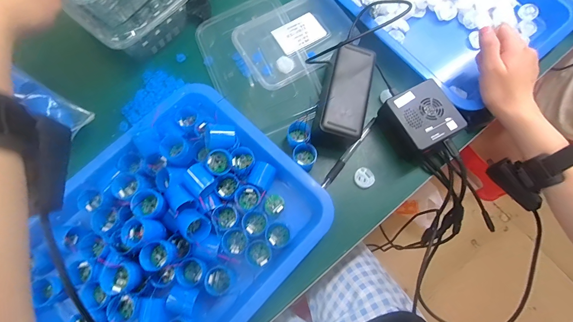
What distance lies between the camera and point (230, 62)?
427 millimetres

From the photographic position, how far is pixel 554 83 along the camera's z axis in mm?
686

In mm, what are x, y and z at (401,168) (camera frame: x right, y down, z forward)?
(156, 10, 395)

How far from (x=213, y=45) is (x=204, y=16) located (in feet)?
0.183

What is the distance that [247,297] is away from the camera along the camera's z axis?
0.318 m

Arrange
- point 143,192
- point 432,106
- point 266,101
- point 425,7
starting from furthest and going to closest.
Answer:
point 425,7, point 266,101, point 432,106, point 143,192

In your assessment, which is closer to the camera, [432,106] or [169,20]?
[432,106]

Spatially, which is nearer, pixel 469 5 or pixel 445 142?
pixel 445 142

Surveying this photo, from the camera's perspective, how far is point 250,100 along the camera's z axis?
405 mm

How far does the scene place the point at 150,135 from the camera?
0.361 meters

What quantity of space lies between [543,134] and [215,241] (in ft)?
1.307

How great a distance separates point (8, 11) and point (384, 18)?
435 mm

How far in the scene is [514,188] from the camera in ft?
1.262

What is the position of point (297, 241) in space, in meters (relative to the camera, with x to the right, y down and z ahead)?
(0.012, 0.095, 0.342)

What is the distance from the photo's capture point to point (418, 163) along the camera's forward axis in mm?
387

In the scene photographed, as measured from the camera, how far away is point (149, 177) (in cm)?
35.4

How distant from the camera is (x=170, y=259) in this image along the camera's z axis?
12.09 inches

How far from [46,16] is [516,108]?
47.6cm

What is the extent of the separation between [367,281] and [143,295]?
0.357 m

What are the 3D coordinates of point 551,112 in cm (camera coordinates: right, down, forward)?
(64.7, -11.9, 71.2)

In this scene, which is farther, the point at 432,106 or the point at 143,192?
the point at 432,106

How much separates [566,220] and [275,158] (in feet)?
1.095

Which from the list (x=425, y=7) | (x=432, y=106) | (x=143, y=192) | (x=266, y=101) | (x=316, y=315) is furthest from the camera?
(x=316, y=315)
